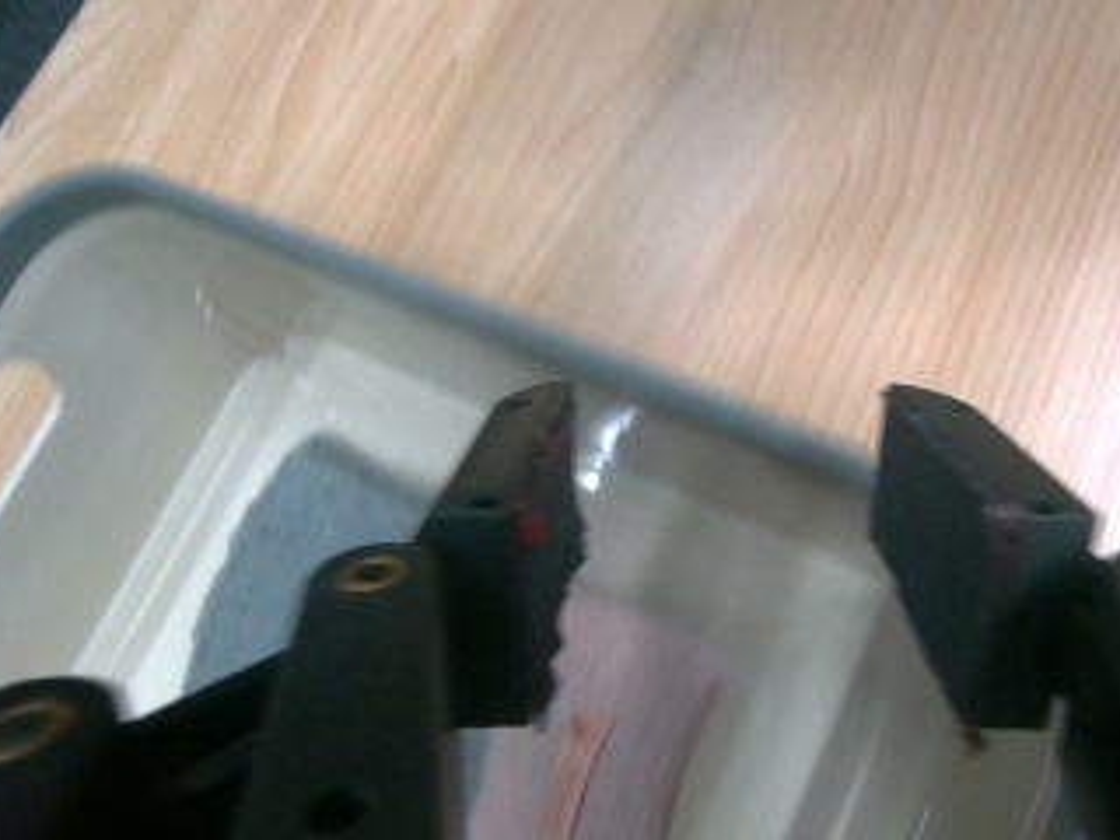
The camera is 0.221 m above the table.
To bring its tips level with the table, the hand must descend 0.110 m.
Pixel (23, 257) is 0.085 m above the table.
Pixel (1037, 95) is 0.000 m above the table.
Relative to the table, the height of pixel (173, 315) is 0.043 m.
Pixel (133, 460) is 0.028 m above the table.
